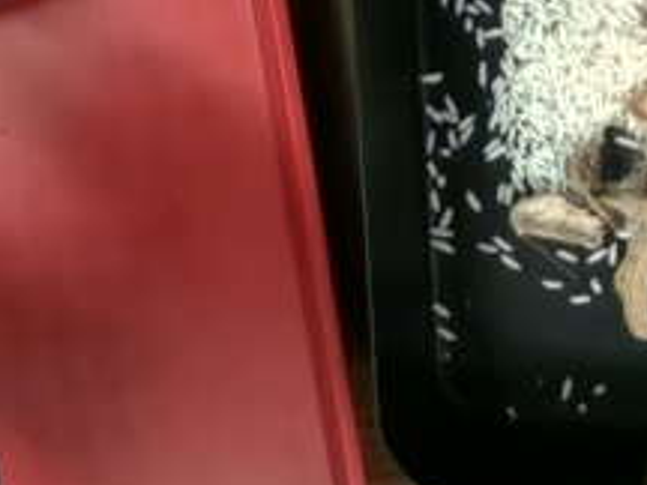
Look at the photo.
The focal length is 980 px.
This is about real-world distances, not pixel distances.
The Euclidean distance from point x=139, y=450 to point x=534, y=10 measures one hundred ninety-eight millimetres.
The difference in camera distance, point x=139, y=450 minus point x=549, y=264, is fifty-nine millimetres.
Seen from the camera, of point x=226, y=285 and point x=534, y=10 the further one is point x=226, y=285.
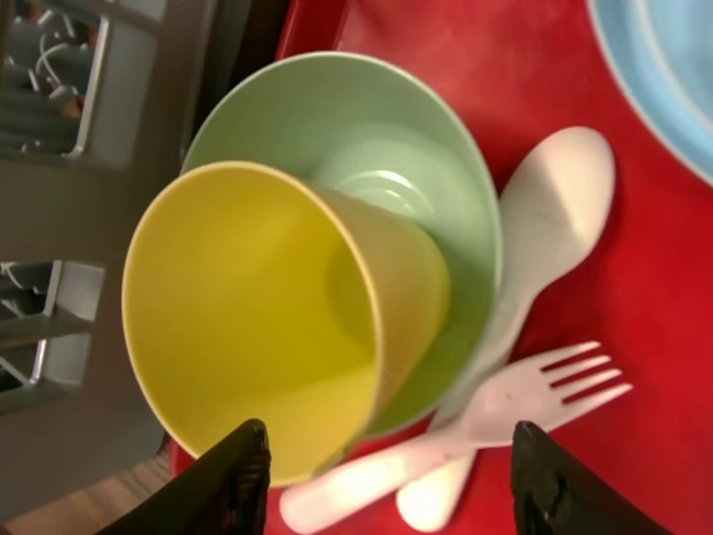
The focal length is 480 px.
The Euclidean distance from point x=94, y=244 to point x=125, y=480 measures one hundred sixty-five millimetres.
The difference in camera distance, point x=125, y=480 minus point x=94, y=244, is ninety-seven millimetres.
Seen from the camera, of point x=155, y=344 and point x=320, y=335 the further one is point x=320, y=335.
